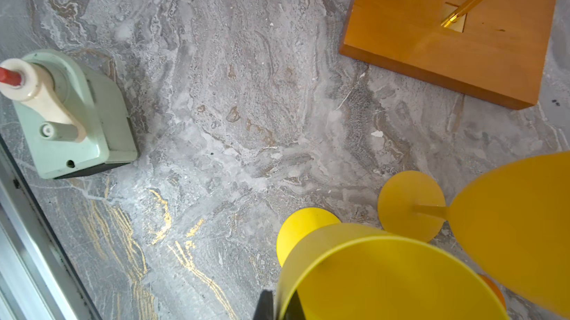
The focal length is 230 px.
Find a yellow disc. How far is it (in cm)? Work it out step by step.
Location: (306, 220)
Edges: (276, 247), (326, 210)
Apparent span = √((326 - 276)² + (247 - 210)²) = 62 px
Actual span ≈ 6.3 cm
Depth = focal length × actual span / apparent span = 230 × 6.3 / 62 = 23.4 cm
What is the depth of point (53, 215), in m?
0.233
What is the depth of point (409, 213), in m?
0.248
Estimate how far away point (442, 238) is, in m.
0.252
